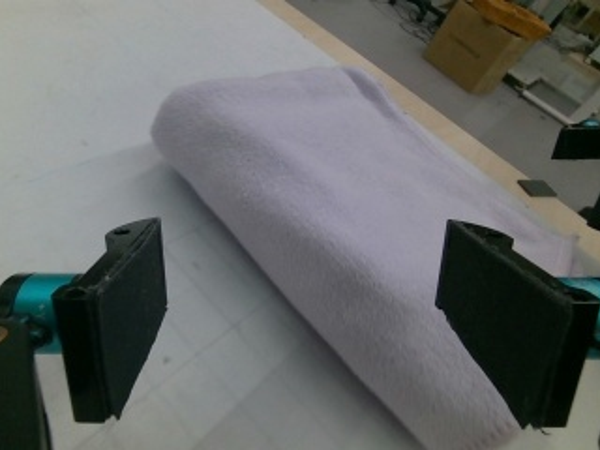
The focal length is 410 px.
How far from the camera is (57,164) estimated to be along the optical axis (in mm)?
181

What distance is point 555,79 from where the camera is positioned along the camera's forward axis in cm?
333.9

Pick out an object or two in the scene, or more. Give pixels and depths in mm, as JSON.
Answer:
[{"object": "towel", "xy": [353, 216], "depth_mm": 170}]

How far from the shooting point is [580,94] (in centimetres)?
330.1

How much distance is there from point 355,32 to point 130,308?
8.783 ft

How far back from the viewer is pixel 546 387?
0.234ft

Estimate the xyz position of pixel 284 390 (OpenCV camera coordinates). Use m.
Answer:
(-0.006, 0.064, 0.157)

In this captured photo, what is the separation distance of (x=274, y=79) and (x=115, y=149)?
0.297ft

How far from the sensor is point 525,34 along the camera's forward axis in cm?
235.7

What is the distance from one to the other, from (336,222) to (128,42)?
0.706 ft

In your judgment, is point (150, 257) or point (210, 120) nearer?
point (150, 257)

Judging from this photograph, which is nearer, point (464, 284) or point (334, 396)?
point (464, 284)

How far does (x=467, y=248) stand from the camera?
0.306 ft

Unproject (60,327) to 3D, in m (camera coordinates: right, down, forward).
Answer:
(-0.039, 0.017, 0.062)

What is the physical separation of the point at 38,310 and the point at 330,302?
105mm

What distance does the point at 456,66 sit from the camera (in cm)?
252.4

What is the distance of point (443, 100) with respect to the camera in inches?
89.60
